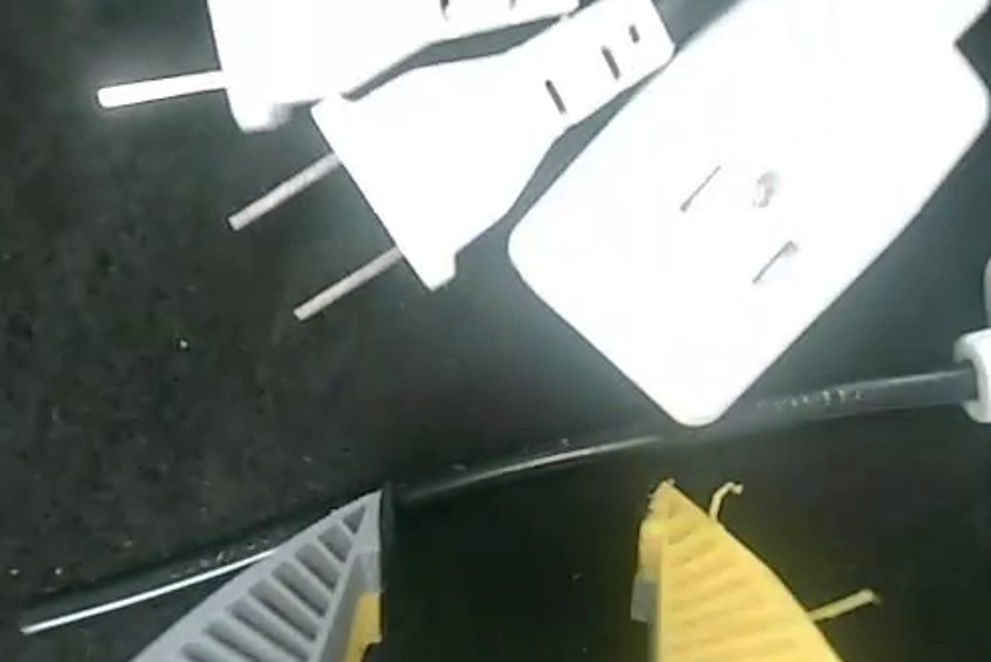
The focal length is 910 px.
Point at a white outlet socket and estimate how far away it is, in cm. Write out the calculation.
Position in the image: (744, 188)
Edge pixels: (681, 53), (882, 250)
Apparent size = sqrt((882 - 681)**2 + (250 - 53)**2) = 281 px
Real size ~ 3.2 cm
Depth = focal length * real size / apparent size = 910 * 3.2 / 281 = 10.4 cm
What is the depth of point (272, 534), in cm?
12.7
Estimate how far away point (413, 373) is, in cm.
12.2
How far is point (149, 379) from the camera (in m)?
0.120
